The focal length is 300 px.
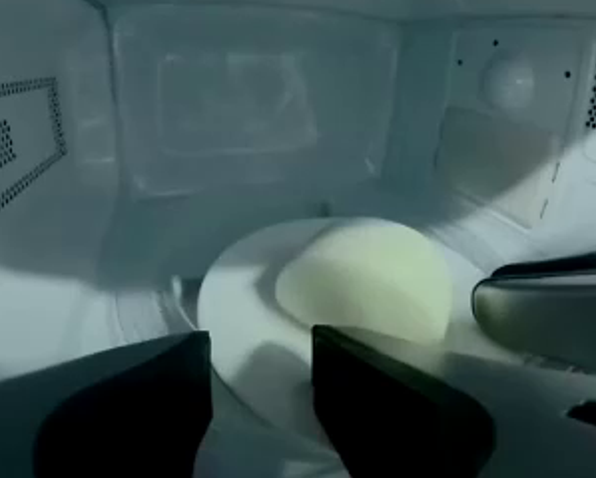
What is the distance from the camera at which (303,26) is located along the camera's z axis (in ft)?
0.75

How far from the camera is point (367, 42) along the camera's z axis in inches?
10.19

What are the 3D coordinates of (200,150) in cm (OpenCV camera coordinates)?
(-8.8, -8.0, 25.4)

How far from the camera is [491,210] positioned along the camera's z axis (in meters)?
0.22

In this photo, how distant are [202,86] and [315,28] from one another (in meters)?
0.12

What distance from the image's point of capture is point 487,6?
0.568 ft

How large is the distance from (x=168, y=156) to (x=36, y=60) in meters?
0.14

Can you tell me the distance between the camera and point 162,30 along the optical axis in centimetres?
18.8

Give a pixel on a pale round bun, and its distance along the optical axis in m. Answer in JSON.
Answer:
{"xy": [365, 277], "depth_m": 0.117}

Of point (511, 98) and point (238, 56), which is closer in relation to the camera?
point (511, 98)

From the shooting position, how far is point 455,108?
234 millimetres

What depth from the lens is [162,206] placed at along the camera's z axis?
9.37 inches

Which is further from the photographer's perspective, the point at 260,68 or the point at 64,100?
the point at 260,68

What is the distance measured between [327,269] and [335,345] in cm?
3.6

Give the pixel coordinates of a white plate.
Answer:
(250, 293)

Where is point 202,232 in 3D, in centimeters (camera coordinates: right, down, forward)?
(-6.9, -0.4, 21.3)

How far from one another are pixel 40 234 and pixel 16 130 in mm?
56

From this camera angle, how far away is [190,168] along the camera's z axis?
258mm

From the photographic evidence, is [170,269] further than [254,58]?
No
